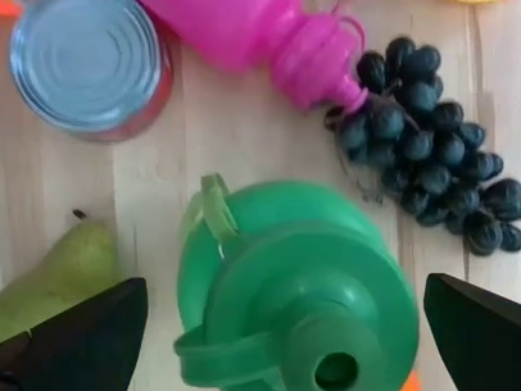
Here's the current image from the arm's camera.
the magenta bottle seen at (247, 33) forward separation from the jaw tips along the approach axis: 0.137m
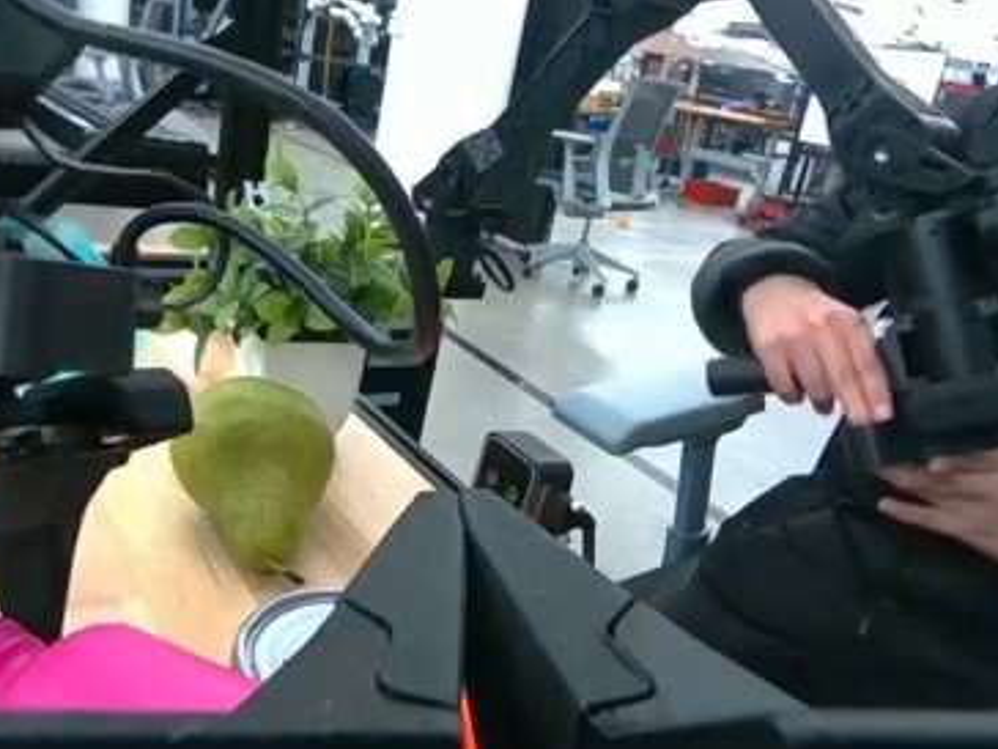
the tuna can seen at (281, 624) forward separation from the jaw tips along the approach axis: 0.175m
